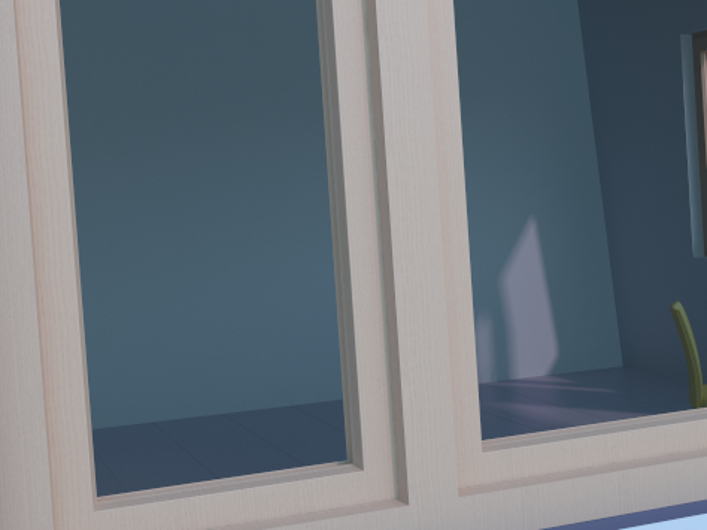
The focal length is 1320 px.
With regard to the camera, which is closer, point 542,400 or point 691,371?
point 691,371

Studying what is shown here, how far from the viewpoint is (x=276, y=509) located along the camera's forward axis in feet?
5.63

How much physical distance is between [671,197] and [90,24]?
11.3ft

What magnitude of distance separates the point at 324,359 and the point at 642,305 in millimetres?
1957

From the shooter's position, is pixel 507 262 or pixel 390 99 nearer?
pixel 390 99

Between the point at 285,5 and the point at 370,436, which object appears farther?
the point at 285,5

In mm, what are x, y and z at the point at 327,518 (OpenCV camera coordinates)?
(-32, 323, 1709)

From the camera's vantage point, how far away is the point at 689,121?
7331 millimetres

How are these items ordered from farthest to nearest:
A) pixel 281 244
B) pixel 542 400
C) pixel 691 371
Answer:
pixel 281 244
pixel 542 400
pixel 691 371

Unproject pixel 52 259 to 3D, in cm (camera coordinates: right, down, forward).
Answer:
(-35, -1, 162)

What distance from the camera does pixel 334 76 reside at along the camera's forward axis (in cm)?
173

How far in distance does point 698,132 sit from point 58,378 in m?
6.17

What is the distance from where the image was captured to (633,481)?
1.84m

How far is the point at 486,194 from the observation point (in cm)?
812

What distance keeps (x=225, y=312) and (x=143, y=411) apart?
0.70 m

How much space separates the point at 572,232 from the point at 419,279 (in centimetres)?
666

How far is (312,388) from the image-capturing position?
778 centimetres

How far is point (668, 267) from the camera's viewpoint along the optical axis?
7.63 meters

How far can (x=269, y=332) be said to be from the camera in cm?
771

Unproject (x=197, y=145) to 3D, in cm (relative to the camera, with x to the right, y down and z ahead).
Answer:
(-88, -68, 764)

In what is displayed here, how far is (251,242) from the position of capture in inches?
302

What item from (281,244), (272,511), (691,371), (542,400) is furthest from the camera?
(281,244)

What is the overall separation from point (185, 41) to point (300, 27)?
2.24 ft
